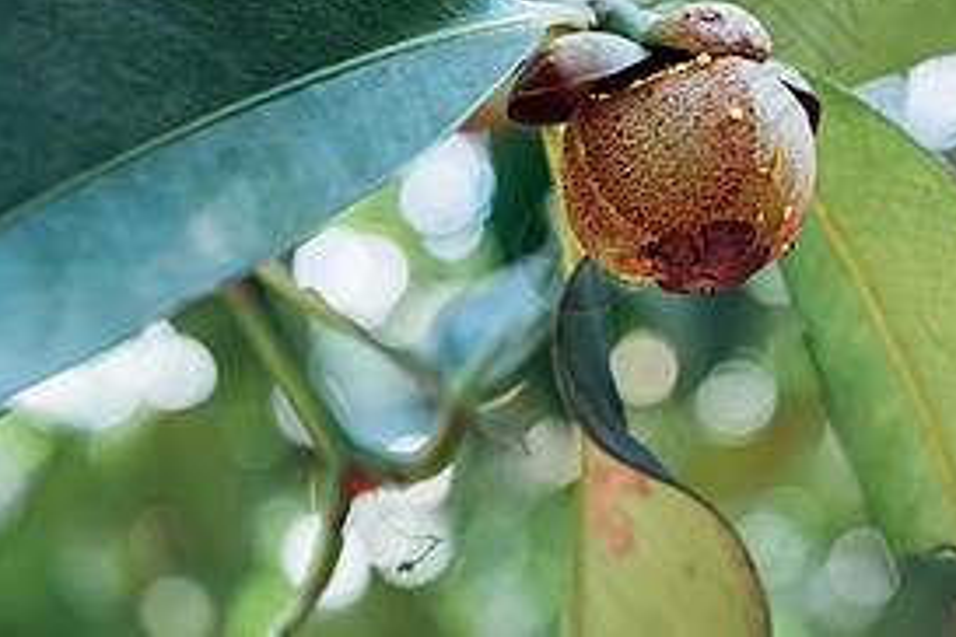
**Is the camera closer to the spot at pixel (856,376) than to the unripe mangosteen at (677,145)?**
nope

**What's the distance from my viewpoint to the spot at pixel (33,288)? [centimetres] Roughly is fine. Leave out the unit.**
33

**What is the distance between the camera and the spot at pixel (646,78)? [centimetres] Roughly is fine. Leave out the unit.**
41

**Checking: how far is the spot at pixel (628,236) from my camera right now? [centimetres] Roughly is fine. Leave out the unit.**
41

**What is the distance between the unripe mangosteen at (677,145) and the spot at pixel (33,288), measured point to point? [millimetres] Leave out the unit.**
113

